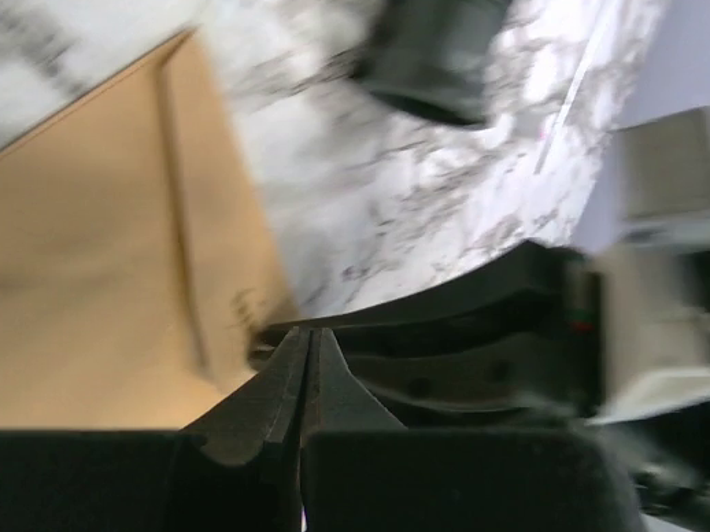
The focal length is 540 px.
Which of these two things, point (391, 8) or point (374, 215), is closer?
point (391, 8)

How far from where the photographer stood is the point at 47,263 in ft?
0.46

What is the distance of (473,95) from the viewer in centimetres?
19.7

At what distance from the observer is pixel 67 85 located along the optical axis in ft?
0.42

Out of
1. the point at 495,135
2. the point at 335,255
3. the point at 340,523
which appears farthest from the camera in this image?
the point at 495,135

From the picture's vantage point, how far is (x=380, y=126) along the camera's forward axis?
0.25 m

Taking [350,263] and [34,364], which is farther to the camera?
[350,263]

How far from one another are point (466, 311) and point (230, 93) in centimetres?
10.6

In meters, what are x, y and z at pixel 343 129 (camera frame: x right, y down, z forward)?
(-0.005, -0.057, 0.227)

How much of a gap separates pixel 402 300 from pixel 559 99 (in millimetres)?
340

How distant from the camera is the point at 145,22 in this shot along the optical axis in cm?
13.7

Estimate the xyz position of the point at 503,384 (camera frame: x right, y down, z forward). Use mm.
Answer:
(43, 35, 157)

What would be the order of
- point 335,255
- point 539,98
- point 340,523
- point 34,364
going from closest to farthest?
point 340,523 → point 34,364 → point 335,255 → point 539,98

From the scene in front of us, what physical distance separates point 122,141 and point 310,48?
0.08 meters

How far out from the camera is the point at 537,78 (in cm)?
40.0

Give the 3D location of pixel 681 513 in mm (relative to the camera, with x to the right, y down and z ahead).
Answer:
(117, 89, 194)

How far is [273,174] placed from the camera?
0.661 feet

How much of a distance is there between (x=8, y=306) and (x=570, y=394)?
153 mm

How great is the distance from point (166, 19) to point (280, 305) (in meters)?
0.13

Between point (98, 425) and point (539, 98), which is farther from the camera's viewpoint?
point (539, 98)

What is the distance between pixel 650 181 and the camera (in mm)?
130

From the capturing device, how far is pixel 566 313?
6.51 inches

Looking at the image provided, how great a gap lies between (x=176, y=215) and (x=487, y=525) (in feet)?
0.51
